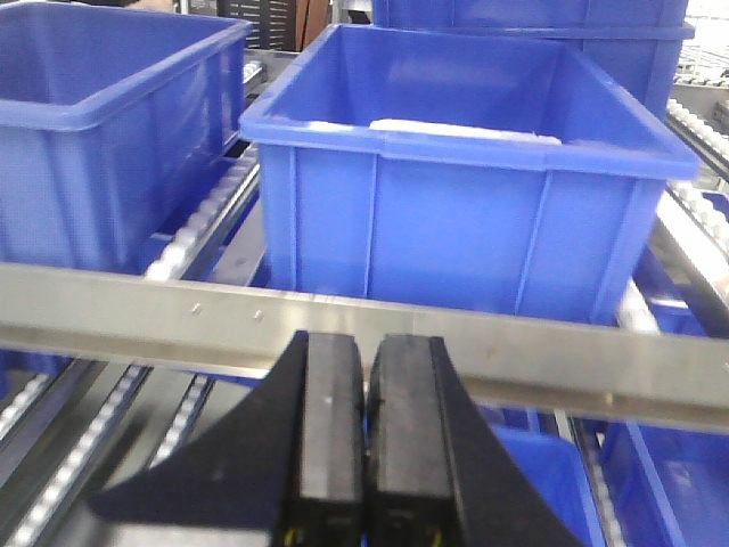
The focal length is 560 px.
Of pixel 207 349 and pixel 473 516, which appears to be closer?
pixel 473 516

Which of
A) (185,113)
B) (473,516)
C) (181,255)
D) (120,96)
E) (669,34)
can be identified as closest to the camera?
(473,516)

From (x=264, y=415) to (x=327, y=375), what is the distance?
1.8 cm

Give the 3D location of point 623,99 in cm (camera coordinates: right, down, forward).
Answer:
(25.9, -14.2, 54.0)

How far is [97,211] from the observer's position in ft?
1.641

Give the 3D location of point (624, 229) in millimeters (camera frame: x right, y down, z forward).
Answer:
(218, -15, 451)

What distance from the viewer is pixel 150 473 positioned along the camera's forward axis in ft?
0.230

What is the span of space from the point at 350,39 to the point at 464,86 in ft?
0.599

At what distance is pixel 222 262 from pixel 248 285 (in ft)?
0.147

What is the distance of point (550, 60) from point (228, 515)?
0.861 meters

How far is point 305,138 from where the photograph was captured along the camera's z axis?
43.0 cm

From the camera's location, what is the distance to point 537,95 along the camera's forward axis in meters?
0.835

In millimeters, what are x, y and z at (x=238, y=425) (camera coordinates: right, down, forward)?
(-17, 26, 83)

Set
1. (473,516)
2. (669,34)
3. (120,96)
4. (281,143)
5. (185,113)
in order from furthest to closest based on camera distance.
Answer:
(669,34) → (185,113) → (120,96) → (281,143) → (473,516)

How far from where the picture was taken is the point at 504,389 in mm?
514

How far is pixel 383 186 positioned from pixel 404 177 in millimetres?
19

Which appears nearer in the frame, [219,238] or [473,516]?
[473,516]

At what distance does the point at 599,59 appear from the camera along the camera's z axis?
0.816 meters

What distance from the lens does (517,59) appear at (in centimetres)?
82.0

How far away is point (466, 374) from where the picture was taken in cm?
51.5

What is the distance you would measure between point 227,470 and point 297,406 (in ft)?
0.063

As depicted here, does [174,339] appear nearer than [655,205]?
No

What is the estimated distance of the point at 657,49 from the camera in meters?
0.792
